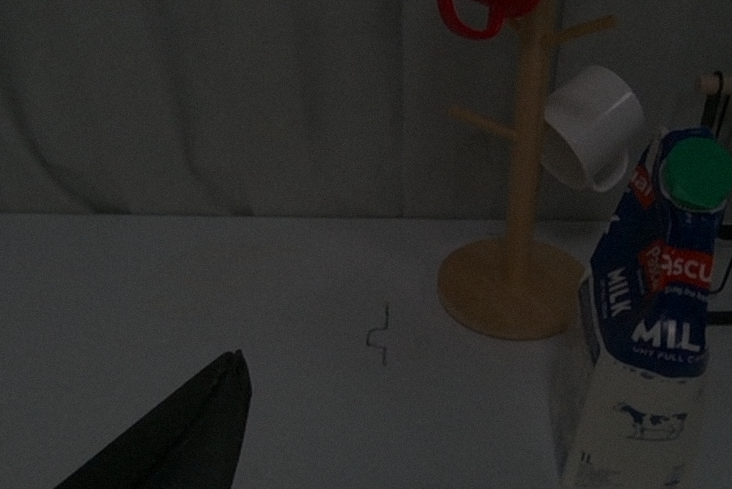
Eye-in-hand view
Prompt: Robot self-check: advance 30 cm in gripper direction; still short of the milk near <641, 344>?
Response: No.

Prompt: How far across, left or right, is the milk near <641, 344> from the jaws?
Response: Right 8.2 cm.

